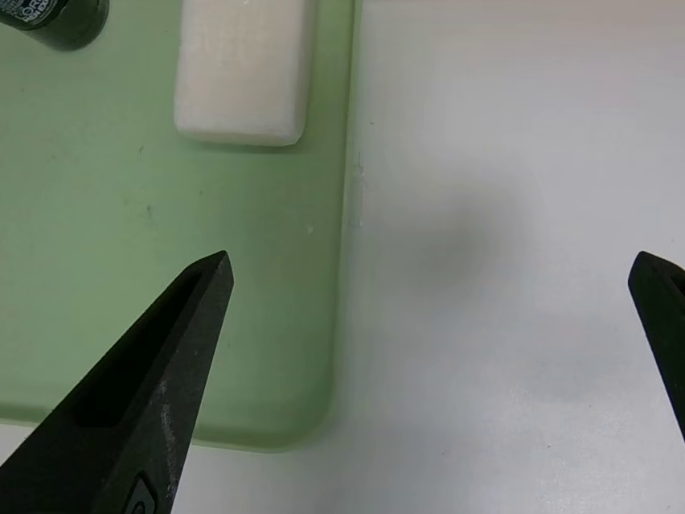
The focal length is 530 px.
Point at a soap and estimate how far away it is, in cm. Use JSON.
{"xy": [245, 36], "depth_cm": 23.5}
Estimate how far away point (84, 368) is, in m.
0.271
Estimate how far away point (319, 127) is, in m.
0.264
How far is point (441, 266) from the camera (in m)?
0.253
